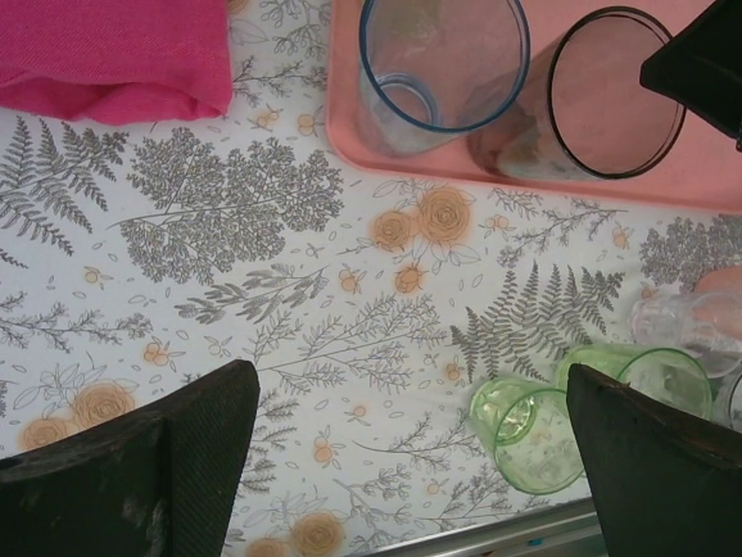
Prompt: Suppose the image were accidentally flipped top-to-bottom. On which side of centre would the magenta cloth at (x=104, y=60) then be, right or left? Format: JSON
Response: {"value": "left"}

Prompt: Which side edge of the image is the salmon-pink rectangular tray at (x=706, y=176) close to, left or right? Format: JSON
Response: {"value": "right"}

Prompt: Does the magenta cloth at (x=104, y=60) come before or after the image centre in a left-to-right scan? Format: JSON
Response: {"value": "before"}

